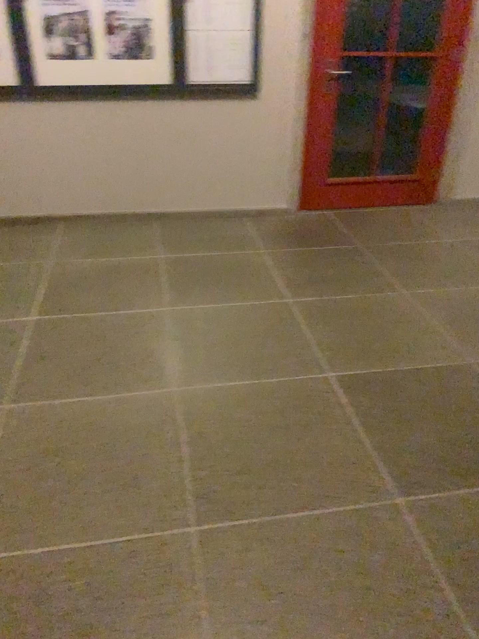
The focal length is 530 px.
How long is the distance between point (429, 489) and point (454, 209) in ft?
10.0

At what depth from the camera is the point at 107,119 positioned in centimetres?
358

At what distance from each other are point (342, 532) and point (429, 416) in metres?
0.69

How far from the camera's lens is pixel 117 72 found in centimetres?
343

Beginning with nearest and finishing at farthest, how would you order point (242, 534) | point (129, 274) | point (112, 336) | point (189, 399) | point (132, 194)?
point (242, 534), point (189, 399), point (112, 336), point (129, 274), point (132, 194)

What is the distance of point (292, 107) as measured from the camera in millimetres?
3740

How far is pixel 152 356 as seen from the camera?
241 cm

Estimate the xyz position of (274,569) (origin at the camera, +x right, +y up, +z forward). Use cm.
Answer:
(10, -73, 151)

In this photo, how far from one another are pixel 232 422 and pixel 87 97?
8.28 feet

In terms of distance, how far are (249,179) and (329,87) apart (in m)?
0.85

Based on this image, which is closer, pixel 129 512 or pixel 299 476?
pixel 129 512

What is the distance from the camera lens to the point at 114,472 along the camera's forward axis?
71.3 inches

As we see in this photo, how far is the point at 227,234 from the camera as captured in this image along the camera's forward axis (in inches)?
147

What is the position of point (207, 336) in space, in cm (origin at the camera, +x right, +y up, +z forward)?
(-15, -12, 258)

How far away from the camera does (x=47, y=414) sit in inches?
80.9

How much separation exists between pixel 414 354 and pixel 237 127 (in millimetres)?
2139

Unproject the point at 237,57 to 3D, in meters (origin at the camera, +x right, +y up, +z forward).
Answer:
(-0.01, 1.69, 3.53)

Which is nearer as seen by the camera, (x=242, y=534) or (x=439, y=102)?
(x=242, y=534)

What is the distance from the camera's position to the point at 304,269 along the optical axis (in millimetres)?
3264

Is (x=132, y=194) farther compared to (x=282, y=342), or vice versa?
(x=132, y=194)

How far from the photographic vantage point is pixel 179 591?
145 cm

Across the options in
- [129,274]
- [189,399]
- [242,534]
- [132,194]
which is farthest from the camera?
[132,194]

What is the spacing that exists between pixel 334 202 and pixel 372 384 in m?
2.26
